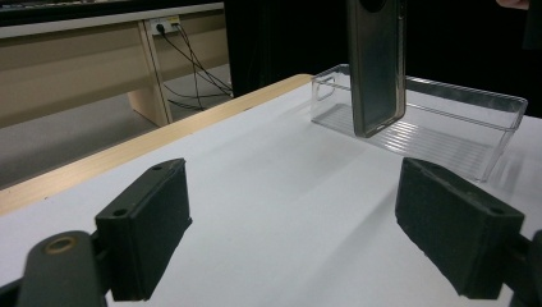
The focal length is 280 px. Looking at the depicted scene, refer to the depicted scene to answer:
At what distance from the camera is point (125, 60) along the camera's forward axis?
150.3 centimetres

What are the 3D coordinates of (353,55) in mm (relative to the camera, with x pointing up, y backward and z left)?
(79, -223, -66)

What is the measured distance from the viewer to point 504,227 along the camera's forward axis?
0.064 meters

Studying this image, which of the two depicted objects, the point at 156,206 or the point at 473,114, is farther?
the point at 473,114

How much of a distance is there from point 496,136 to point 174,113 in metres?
1.941

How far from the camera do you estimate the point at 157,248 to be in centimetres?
7.6

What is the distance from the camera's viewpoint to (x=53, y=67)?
1290mm

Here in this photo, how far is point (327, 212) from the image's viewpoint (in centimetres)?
29.5

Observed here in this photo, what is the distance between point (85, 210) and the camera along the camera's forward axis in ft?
0.994

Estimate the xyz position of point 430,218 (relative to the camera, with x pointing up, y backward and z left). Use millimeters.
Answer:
(-20, -85, -49)

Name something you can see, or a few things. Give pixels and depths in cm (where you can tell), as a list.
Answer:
- case [375,70]: 24.0 cm
- clear tray [460,120]

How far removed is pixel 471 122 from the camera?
30.3cm

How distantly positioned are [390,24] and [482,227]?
0.741ft

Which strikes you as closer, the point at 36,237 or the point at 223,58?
the point at 36,237

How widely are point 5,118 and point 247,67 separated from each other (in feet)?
3.897

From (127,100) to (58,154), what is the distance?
2.637 ft

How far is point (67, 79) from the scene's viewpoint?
1.349 metres

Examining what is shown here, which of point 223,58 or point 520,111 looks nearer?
point 520,111
